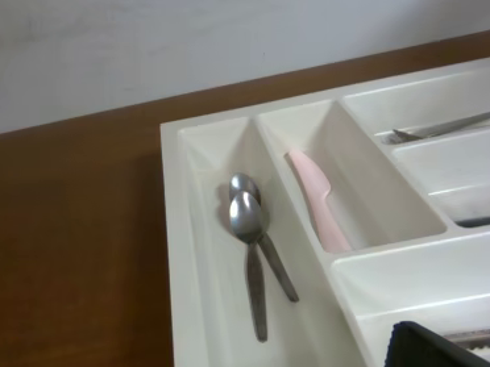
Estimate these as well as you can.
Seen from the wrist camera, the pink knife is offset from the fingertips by one hundred fourteen millimetres right.
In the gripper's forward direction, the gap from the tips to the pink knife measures two hundred eighty-four millimetres.
